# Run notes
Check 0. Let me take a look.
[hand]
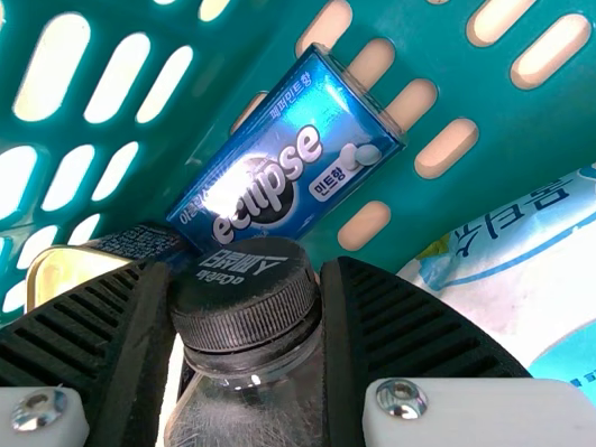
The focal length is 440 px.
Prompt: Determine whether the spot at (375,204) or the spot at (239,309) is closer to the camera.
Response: spot at (239,309)

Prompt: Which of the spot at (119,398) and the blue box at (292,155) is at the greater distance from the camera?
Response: blue box at (292,155)

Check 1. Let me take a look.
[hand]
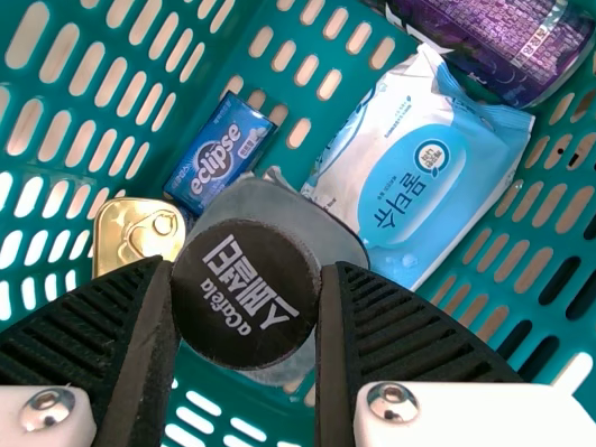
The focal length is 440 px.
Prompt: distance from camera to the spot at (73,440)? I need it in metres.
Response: 0.061

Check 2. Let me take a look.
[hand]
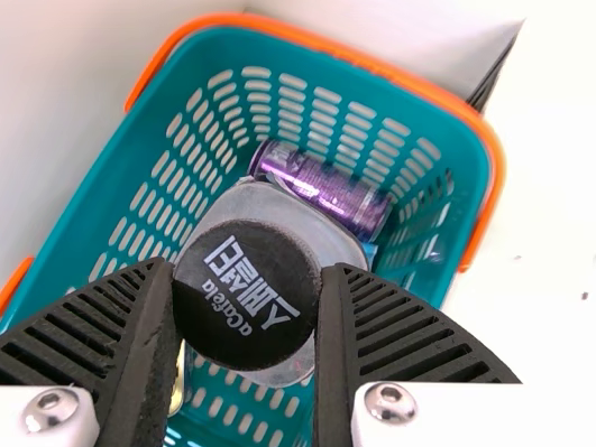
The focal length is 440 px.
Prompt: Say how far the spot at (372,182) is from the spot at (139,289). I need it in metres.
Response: 0.397

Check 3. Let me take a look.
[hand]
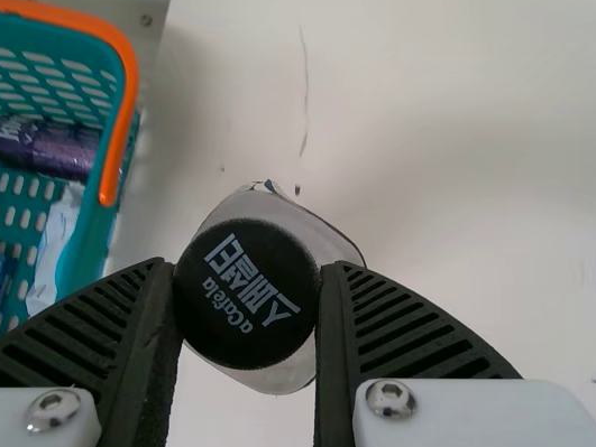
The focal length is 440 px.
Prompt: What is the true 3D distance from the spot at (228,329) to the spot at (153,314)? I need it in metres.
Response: 0.022

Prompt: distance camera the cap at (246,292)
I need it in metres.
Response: 0.114

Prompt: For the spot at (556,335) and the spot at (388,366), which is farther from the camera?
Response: spot at (556,335)

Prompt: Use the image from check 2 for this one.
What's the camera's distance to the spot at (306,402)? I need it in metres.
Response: 0.455

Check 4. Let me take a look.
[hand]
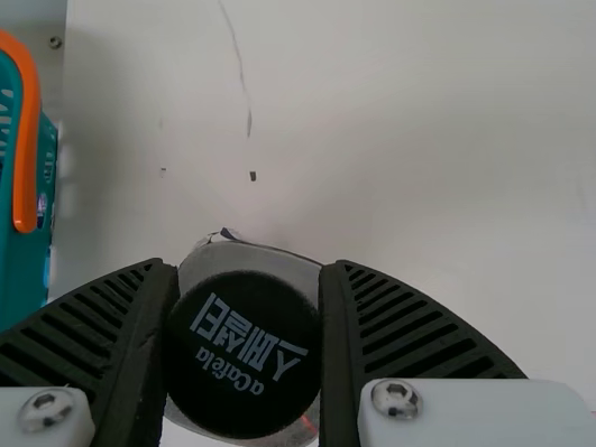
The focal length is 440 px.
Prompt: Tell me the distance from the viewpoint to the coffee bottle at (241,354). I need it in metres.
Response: 0.101

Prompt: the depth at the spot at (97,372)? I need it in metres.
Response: 0.080

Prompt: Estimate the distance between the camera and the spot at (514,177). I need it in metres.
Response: 0.296

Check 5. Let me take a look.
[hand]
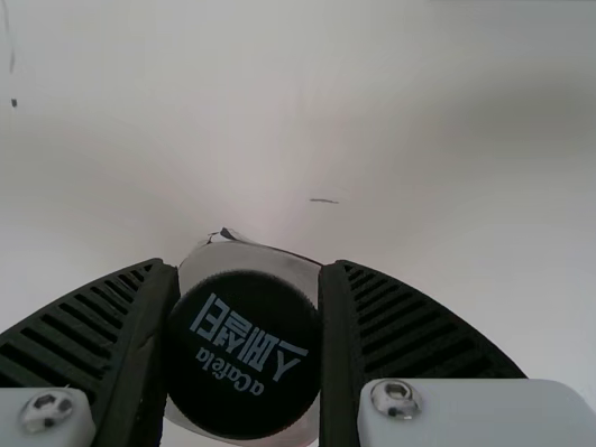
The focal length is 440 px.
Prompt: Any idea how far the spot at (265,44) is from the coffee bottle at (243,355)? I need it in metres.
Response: 0.338

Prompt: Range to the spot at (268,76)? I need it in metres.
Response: 0.376

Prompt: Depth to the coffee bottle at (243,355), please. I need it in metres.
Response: 0.102

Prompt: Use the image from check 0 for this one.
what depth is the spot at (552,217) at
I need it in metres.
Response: 0.112

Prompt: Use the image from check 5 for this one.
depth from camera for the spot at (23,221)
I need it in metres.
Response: 0.320

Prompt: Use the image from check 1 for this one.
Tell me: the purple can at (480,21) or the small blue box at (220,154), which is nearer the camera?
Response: purple can

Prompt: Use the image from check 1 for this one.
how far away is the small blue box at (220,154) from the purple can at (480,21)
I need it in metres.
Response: 0.162

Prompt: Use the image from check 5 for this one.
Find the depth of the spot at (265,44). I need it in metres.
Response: 0.383

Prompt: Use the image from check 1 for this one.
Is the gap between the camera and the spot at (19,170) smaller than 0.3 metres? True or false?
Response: true

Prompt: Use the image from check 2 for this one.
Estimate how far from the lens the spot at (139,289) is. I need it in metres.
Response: 0.106

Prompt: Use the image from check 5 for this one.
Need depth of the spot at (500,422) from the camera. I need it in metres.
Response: 0.064

